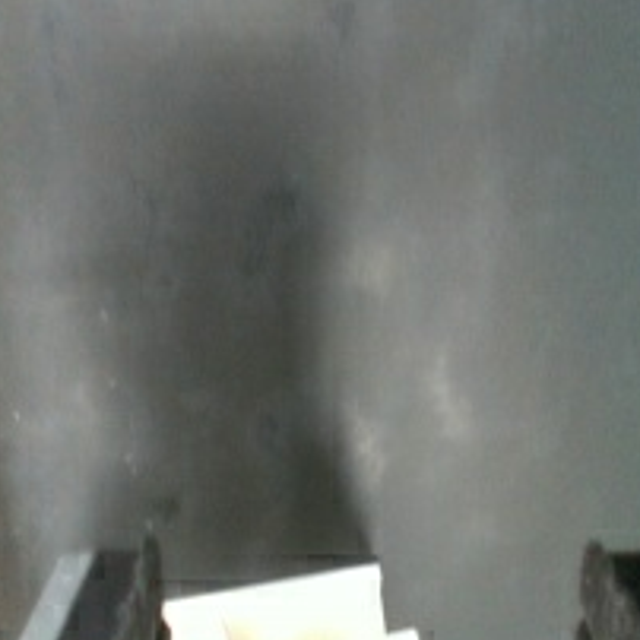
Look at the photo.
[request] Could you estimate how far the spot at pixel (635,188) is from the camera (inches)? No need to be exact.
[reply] 6in.
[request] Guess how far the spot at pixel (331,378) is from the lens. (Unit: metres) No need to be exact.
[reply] 0.15m.
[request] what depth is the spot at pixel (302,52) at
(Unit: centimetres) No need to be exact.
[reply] 12cm.
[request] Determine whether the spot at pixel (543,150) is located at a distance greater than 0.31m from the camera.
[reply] No.
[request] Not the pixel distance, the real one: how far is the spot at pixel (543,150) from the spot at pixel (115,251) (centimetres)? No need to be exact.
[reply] 12cm.
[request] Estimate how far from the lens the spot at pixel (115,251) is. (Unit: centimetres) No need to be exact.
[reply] 13cm.
